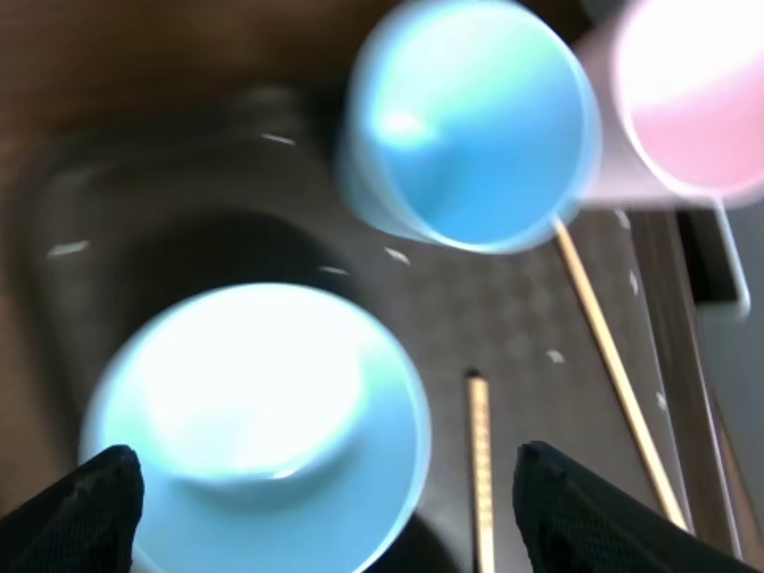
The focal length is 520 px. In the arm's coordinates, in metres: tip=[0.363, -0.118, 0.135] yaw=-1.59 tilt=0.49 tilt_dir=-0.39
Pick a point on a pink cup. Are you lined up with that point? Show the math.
Pink cup: pixel (694, 62)
Spot straight below the gripper: (267, 363)
Gap right in the picture ~ 0.136 m
Gap up in the picture ~ 0.111 m
Picture right, in the arm's axes = (cos(yaw), sin(yaw)) = (cos(-1.59), sin(-1.59)) = (-0.019, -1.000)
Picture up, in the arm's axes = (-sin(yaw), cos(yaw)) = (1.000, -0.019)
Move = gap right * picture right + gap up * picture up = 0.136 * (-0.019, -1.000) + 0.111 * (1.000, -0.019) = (0.108, -0.138) m
New position = tip + move = (0.363, -0.118) + (0.108, -0.138) = (0.471, -0.256) m
Length of the move = sqrt(0.108**2 + (-0.138)**2) = 0.175 m
Lined up (within 0.02 m)? 0.175 >= 0.02, so no
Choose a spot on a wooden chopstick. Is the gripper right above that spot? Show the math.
Wooden chopstick: pixel (581, 280)
Spot straight below the gripper: (267, 363)
Gap right in the picture ~ 0.154 m
Gap up in the picture ~ 0.038 m
Picture right, in the arm's axes = (cos(yaw), sin(yaw)) = (cos(-1.59), sin(-1.59)) = (-0.019, -1.000)
Picture up, in the arm's axes = (-sin(yaw), cos(yaw)) = (1.000, -0.019)
Move = gap right * picture right + gap up * picture up = 0.154 * (-0.019, -1.000) + 0.038 * (1.000, -0.019) = (0.035, -0.155) m
New position = tip + move = (0.363, -0.118) + (0.035, -0.155) = (0.398, -0.273) m
Length of the move = sqrt(0.035**2 + (-0.155)**2) = 0.159 m
Lined up (within 0.02 m)? 0.159 >= 0.02, so no
